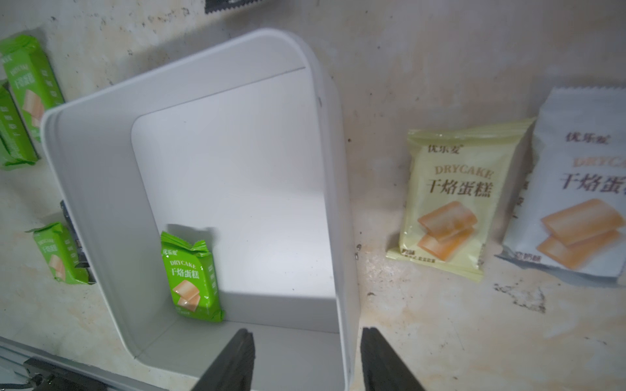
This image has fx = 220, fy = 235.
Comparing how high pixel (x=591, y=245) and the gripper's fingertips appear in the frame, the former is higher.
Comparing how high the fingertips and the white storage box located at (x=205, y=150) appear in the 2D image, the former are lower.
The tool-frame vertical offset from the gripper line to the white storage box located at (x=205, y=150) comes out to 4.7 cm up.
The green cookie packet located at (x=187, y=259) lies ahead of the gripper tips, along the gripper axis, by 8.3 cm.
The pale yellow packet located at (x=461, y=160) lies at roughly 11.4 cm from the camera.
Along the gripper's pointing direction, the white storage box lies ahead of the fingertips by 10.6 cm.
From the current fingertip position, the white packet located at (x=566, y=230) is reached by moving 12.5 cm right, 3.0 cm up and 2.9 cm forward.
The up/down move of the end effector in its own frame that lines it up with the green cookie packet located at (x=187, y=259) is 3.5 cm down.
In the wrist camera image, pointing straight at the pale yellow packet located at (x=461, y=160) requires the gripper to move up.
